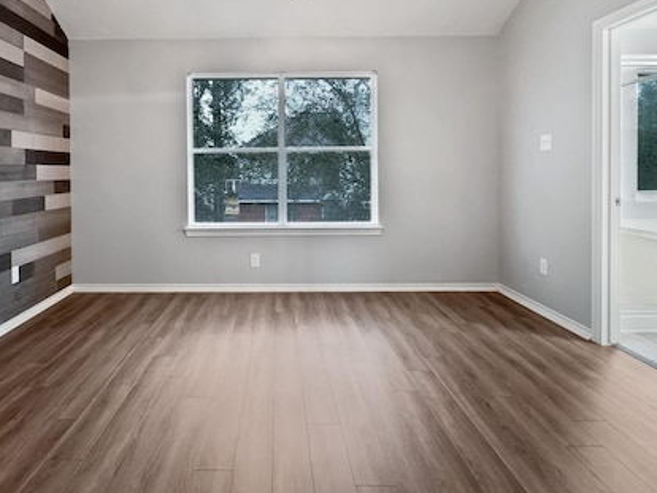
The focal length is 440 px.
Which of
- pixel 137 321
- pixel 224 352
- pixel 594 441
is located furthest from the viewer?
pixel 137 321

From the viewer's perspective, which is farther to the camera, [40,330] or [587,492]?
[40,330]

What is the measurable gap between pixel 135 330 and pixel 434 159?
10.1 feet

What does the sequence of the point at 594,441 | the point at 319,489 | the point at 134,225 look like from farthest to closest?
the point at 134,225
the point at 594,441
the point at 319,489

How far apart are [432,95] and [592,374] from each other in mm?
2696

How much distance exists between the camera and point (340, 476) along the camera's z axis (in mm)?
1782

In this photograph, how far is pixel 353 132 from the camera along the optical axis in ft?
14.3

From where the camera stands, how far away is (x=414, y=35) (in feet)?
13.8

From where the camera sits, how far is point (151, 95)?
399 cm

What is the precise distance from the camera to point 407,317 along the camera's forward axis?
12.2ft

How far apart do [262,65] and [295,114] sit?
573 mm

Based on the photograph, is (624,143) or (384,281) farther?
(384,281)

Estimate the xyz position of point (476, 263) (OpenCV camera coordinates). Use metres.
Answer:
(1.41, 0.14, 4.58)

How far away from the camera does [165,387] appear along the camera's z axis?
2.39m

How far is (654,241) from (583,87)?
1405 mm

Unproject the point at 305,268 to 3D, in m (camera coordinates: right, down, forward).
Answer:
(-0.25, 0.19, 4.40)

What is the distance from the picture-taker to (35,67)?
10.6 feet

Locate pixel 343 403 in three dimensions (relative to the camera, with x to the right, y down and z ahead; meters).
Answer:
(0.06, 0.76, 2.33)

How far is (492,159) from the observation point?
445 centimetres

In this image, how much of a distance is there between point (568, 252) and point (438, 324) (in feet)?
3.53

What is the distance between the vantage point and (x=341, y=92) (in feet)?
14.0

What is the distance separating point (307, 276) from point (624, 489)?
293 cm

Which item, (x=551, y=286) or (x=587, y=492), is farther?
(x=551, y=286)
